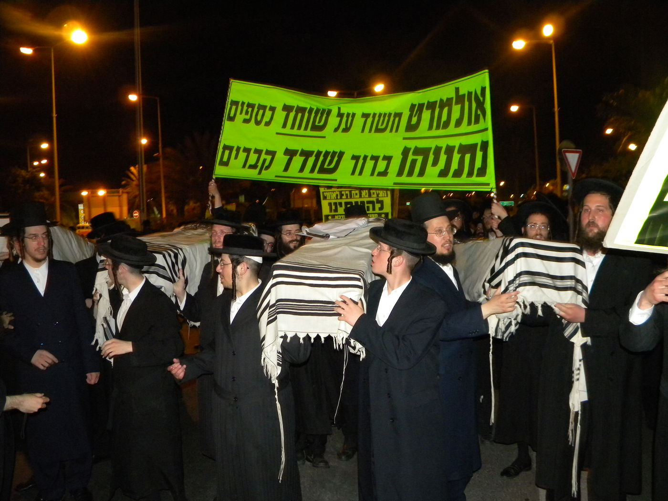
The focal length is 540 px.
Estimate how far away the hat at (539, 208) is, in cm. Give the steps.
Edges: (514, 217), (568, 227)
True size ≈ 34.5 cm
Size in pixels = sqrt((568 - 514)^2 + (227 - 217)^2) = 55 px
Distance from the camera = focal length * true size / size in pixels = 540 * 34.5 / 55 = 338.7 cm
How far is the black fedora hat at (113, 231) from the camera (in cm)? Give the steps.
Edges: (89, 234), (130, 227)
True size ≈ 31.9 cm
Size in pixels = sqrt((130 - 89)^2 + (234 - 227)^2) = 42 px
Distance from the camera = focal length * true size / size in pixels = 540 * 31.9 / 42 = 410.1 cm
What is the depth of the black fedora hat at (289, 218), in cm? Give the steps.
Edges: (275, 222), (303, 219)
True size ≈ 20.5 cm
Size in pixels = sqrt((303 - 275)^2 + (222 - 219)^2) = 28 px
Distance from the camera = focal length * true size / size in pixels = 540 * 20.5 / 28 = 395.4 cm
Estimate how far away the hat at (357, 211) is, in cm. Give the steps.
Edges: (344, 212), (366, 210)
True size ≈ 20.5 cm
Size in pixels = sqrt((366 - 344)^2 + (212 - 210)^2) = 22 px
Distance from the camera = focal length * true size / size in pixels = 540 * 20.5 / 22 = 503.2 cm
